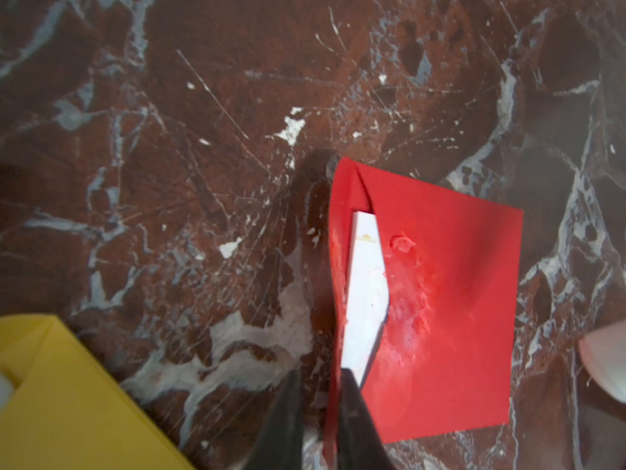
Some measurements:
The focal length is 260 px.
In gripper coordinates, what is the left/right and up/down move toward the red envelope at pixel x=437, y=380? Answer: 5.4 centimeters right, then 2.3 centimeters down
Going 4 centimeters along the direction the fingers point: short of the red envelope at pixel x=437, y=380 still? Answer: No
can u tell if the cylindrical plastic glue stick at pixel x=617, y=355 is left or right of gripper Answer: Right
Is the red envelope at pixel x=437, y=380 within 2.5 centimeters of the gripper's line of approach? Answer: No
